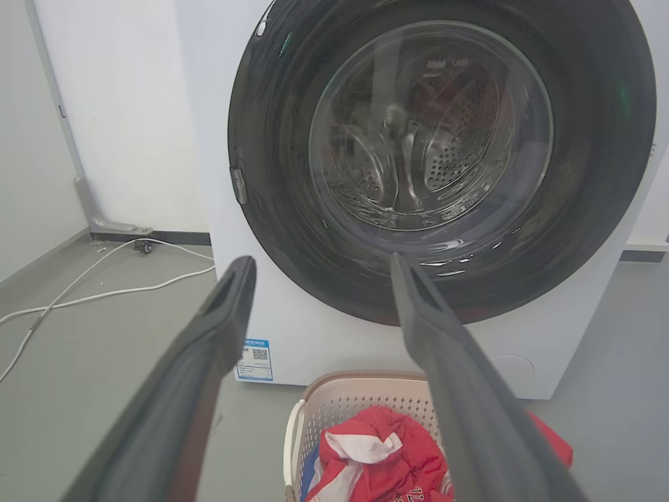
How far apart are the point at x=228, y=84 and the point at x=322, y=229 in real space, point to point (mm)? Best guess: 219 mm.
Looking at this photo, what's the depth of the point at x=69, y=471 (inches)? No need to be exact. I'd estimate 22 in.
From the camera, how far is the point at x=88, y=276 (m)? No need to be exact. Looks like 1.06 m.
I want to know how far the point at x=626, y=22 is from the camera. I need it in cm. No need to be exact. It's roughly 31 cm from the lens.
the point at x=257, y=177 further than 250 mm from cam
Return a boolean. True
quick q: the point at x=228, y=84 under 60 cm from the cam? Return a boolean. True
